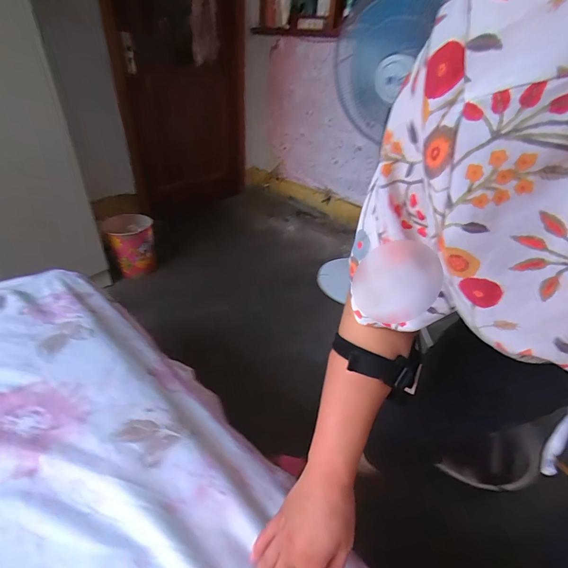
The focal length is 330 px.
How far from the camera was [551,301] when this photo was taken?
0.614 feet

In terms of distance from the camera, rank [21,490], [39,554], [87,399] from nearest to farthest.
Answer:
[39,554] < [21,490] < [87,399]

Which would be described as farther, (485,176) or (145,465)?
(145,465)

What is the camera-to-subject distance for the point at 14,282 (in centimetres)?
80.7

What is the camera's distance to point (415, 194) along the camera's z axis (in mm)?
223

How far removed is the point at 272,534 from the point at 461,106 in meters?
0.443

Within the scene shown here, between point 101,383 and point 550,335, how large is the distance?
0.607 metres

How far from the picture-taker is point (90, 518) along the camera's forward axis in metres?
0.400

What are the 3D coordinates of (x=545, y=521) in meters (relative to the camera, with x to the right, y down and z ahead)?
(0.500, 0.454, 0.627)

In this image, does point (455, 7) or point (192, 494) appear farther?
point (192, 494)

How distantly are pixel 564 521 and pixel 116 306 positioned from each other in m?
1.051

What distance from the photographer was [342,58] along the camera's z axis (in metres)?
2.044

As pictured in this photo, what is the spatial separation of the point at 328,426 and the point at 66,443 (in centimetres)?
38.1

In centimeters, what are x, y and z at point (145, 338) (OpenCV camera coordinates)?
(-30.8, 12.0, 72.7)

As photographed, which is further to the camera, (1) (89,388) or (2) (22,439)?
(1) (89,388)

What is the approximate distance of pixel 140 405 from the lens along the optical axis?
531 mm

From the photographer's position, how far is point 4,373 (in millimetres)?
555

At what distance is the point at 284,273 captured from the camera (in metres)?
1.965

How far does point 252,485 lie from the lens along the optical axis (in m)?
0.467

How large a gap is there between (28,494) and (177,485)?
0.602ft

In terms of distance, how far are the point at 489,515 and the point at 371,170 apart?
2242 millimetres

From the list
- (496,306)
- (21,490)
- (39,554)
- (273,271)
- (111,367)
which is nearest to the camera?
(496,306)

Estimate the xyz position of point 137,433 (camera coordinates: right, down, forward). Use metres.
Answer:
(-0.219, 0.223, 0.487)
